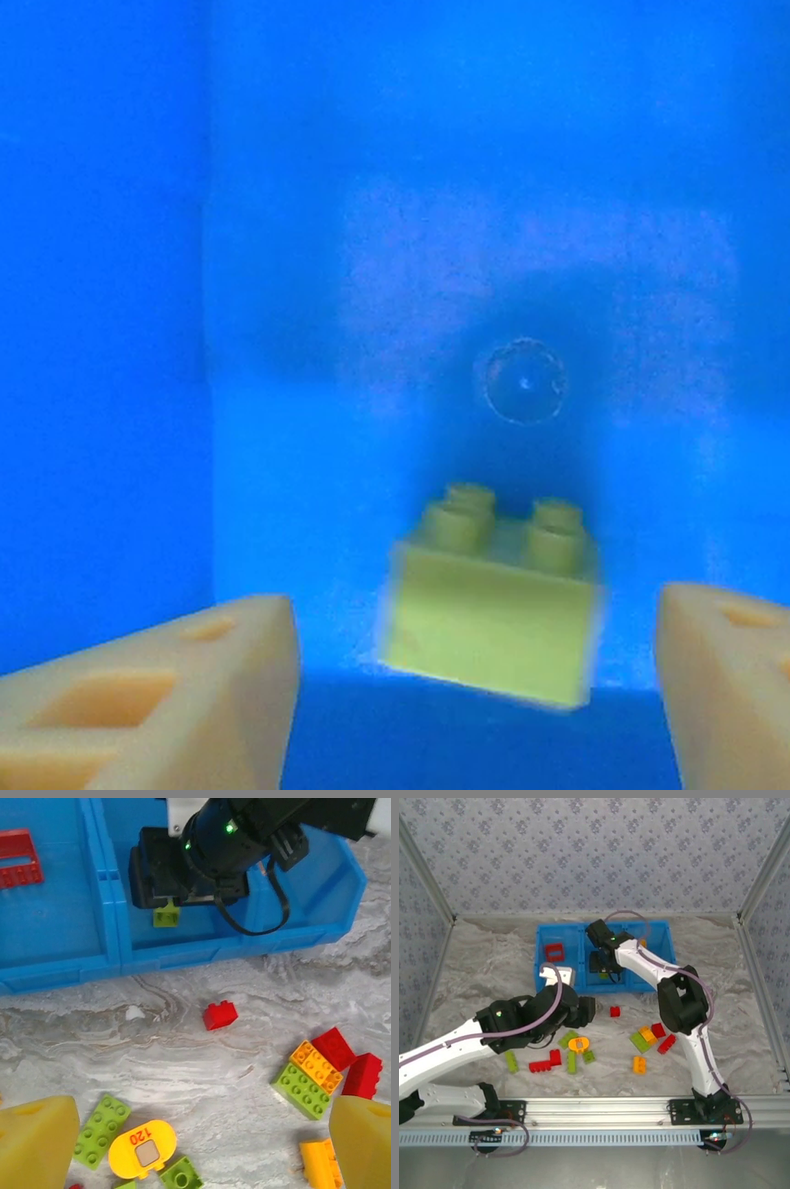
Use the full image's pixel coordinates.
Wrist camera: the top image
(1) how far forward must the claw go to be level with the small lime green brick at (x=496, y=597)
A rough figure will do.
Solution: Counting only the direction the gripper points, the small lime green brick at (x=496, y=597) is ahead of the jaw tips by 1cm.
